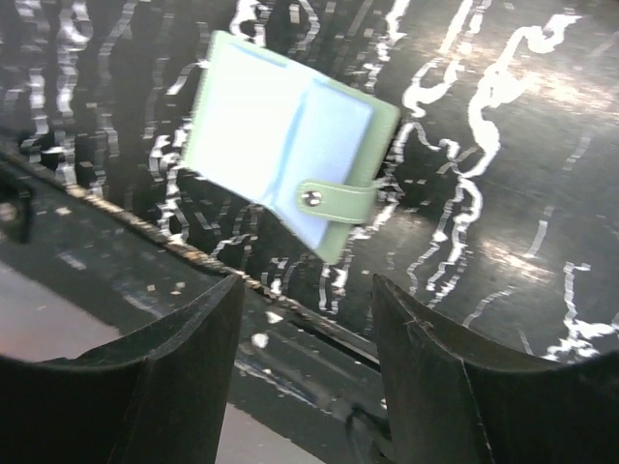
Prompt: Camera-to-sage-green card holder located at (284, 135) range in centimetres? Leave out the unit.
Response: 26.4

Prompt: Let's figure out how wide the sage-green card holder located at (284, 135) is. (in centimetres) Leave out the unit.
Response: 10.0

